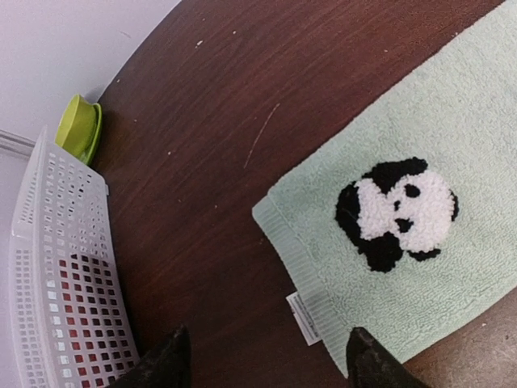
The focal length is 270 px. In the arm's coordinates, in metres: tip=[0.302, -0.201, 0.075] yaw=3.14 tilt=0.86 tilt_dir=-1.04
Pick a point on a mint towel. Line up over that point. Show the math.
Mint towel: at (390, 228)
Where the gripper would land: (322, 321)
Offset right in the image ≈ 0.042 m
Offset up in the image ≈ 0.049 m
Image right, in the arm's axes = (cos(yaw), sin(yaw)) = (cos(3.14), sin(3.14)) = (-1.000, 0.002)
Image up, in the arm's axes = (-sin(yaw), cos(yaw)) = (-0.002, -1.000)
Move = offset right × image right + offset up × image up = 0.042 × (-1.000, 0.002) + 0.049 × (-0.002, -1.000) = (-0.042, -0.049) m
New position = tip + move = (0.302, -0.201) + (-0.042, -0.049) = (0.260, -0.250) m
Length of the move = √((-0.042)² + (-0.049)²) = 0.065 m
Lined up before moving (within 0.02 m)? 0.065 ≥ 0.02, so no
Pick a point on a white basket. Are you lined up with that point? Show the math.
White basket: at (73, 337)
Where the gripper would land: (322, 321)
Offset right in the image ≈ -0.170 m
Offset up in the image ≈ -0.034 m
Image right, in the arm's axes = (cos(yaw), sin(yaw)) = (cos(3.14), sin(3.14)) = (-1.000, 0.002)
Image up, in the arm's axes = (-sin(yaw), cos(yaw)) = (-0.002, -1.000)
Move = offset right × image right + offset up × image up = -0.170 × (-1.000, 0.002) + (-0.034) × (-0.002, -1.000) = (0.170, 0.034) m
New position = tip + move = (0.302, -0.201) + (0.170, 0.034) = (0.472, -0.167) m
Length of the move = √(0.170² + 0.034²) = 0.173 m
Lined up (within 0.02 m)? 0.173 ≥ 0.02, so no
